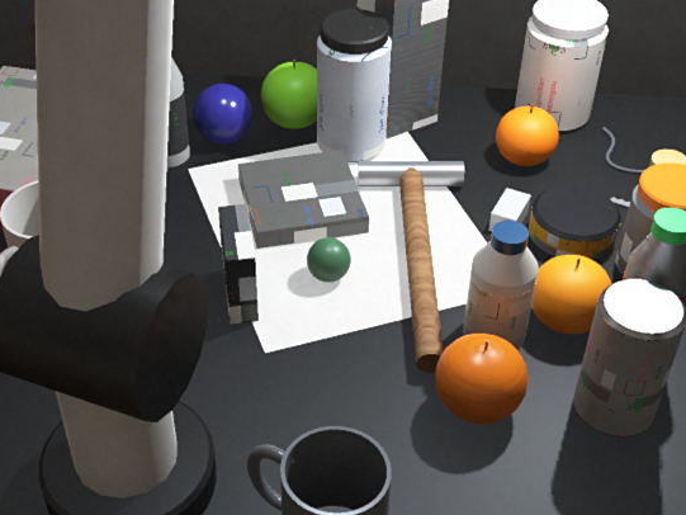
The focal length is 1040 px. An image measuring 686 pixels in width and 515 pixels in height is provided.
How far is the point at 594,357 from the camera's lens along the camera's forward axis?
83.8 centimetres

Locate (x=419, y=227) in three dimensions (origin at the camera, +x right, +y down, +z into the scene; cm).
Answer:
(7.4, -2.9, 102.9)

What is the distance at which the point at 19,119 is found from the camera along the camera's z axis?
3.611ft

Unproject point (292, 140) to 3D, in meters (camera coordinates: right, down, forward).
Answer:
(-0.058, -0.133, 1.180)

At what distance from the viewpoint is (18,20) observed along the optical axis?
154.6 centimetres

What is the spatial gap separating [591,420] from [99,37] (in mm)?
518

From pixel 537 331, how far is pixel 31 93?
0.606m

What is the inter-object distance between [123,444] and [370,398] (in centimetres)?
24.4

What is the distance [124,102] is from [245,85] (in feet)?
2.211

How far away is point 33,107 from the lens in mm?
1119

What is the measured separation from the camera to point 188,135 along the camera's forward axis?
118.5cm

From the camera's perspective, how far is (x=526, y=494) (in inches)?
32.67

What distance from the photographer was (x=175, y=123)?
110.6 centimetres

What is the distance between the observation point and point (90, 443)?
73.3cm

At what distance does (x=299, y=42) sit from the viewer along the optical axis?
1.536 meters

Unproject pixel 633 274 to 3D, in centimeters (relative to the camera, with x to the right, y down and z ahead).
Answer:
(23.4, 1.4, 86.1)
